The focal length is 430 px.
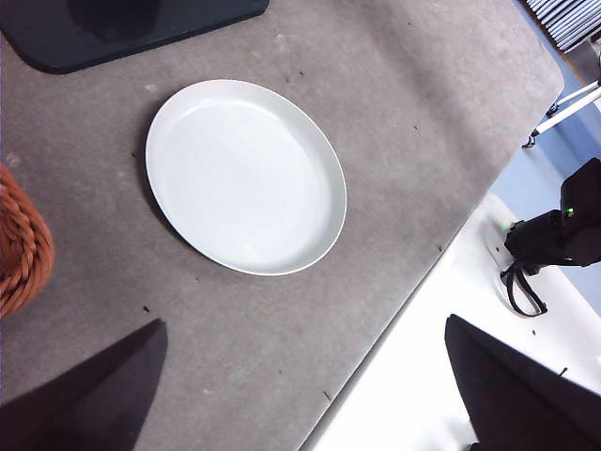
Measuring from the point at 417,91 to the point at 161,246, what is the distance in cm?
40.9

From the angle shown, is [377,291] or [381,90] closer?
[377,291]

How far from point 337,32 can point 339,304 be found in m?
0.34

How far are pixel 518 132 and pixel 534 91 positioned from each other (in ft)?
0.46

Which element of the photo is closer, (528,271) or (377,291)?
(377,291)

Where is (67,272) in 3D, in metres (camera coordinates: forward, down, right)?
(0.288, 0.031, -0.161)

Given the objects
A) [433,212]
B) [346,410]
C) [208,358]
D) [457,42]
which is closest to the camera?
[208,358]

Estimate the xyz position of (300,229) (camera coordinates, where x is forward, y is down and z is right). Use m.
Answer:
(0.391, 0.003, -0.007)

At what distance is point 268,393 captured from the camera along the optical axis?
1.075 feet

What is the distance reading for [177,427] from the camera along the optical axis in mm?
288

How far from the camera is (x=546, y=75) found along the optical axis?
81.2 cm

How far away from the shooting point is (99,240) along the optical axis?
1.001ft

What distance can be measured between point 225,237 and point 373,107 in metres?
0.27

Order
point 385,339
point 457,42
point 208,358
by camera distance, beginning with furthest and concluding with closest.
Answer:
point 457,42 → point 385,339 → point 208,358

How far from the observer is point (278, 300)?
360 mm

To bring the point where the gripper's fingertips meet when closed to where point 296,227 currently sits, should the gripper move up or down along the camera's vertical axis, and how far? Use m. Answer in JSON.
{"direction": "up", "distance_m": 0.028}

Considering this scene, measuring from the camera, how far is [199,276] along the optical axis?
33.3 cm

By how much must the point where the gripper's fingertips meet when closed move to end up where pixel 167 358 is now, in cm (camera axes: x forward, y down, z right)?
(17.7, 6.3, -9.9)

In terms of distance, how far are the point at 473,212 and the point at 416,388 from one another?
0.25 meters

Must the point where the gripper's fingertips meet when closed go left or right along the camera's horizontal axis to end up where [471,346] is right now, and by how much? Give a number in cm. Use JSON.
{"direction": "right", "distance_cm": 3.9}

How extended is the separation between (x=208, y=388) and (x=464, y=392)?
238 mm

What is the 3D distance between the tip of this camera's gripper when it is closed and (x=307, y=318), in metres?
0.25

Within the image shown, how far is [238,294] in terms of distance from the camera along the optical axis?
1.129 ft

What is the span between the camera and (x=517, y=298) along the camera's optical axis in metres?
0.53

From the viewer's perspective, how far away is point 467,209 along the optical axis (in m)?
0.54

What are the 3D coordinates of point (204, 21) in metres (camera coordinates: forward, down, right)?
(0.421, -0.201, -0.101)

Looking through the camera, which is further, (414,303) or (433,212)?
(433,212)
